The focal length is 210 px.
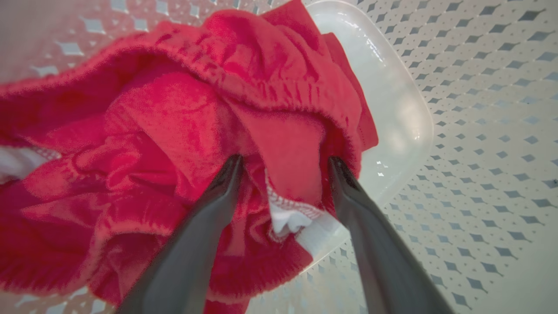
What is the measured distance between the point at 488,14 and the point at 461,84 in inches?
2.27

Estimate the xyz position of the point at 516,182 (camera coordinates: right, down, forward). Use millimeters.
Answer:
(167, 23, 142)

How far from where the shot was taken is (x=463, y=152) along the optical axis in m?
0.184

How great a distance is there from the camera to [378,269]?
0.061 meters

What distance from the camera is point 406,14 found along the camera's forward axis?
0.157 metres

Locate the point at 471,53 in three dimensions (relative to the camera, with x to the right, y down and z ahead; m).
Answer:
(0.135, -0.068, 0.143)

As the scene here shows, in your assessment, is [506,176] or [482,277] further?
[506,176]

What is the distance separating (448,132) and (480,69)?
0.065 metres

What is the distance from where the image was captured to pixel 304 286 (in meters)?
0.186

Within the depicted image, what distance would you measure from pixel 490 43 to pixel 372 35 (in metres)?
0.086

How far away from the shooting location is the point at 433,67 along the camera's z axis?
0.174 m

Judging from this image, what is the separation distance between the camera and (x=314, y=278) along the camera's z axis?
0.189 meters

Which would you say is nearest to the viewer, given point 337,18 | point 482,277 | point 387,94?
point 482,277

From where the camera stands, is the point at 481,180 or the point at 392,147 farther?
the point at 392,147

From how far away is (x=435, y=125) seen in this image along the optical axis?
20.3cm

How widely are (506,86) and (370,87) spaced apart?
0.096 metres

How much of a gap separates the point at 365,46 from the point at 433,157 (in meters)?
0.127

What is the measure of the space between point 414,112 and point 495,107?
2.50 inches

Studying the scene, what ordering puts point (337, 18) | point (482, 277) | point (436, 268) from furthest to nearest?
point (337, 18) > point (436, 268) > point (482, 277)

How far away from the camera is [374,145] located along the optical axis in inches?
7.87

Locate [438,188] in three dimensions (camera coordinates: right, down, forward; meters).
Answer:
(0.143, 0.034, 0.189)

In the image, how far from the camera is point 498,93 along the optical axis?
0.475 feet

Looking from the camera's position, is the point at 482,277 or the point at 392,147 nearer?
the point at 482,277
